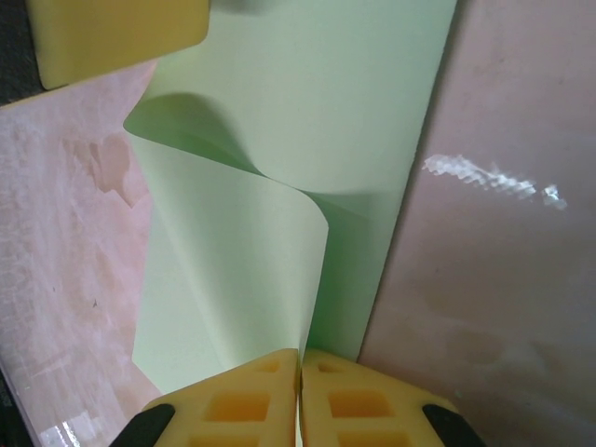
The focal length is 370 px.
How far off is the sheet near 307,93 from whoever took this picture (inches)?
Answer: 3.2 in
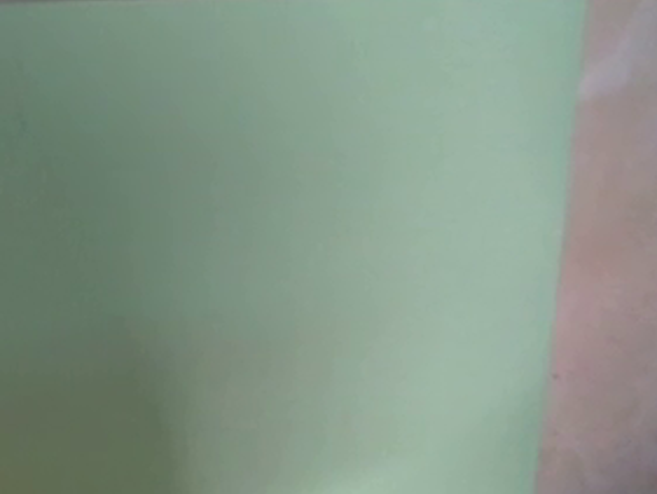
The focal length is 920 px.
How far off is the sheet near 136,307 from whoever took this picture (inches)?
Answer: 3.5 in
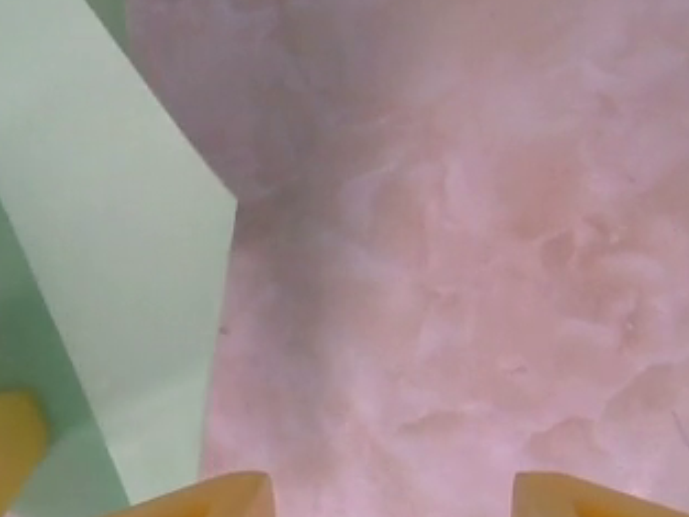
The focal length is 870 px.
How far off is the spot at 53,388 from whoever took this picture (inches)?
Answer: 7.8 in
